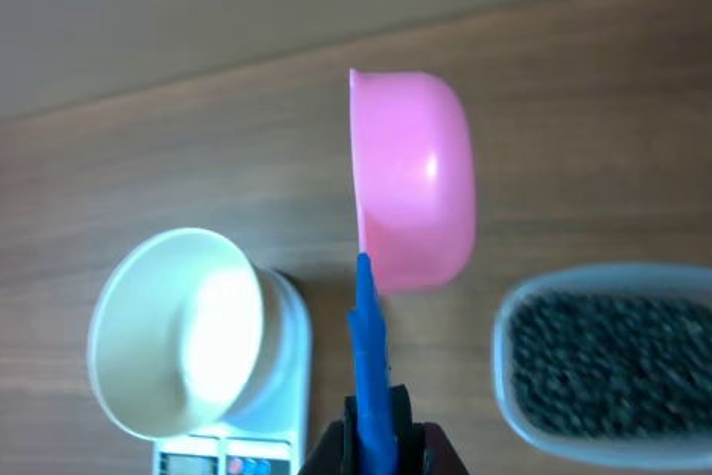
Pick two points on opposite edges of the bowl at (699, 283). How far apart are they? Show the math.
True size: about 12.4 cm
Edges: (640, 264), (640, 468)
Size in pixels = 468 - 264 = 204 px
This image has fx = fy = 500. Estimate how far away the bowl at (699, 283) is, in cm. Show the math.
Depth = focal length * true size / size in pixels = 500 * 12.4 / 204 = 30.4 cm
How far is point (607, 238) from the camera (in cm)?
39.5
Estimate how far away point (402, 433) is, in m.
0.084
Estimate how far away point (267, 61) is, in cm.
57.2
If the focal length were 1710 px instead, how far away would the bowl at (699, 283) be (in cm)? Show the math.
Depth = focal length * true size / size in pixels = 1710 * 12.4 / 204 = 103.9 cm
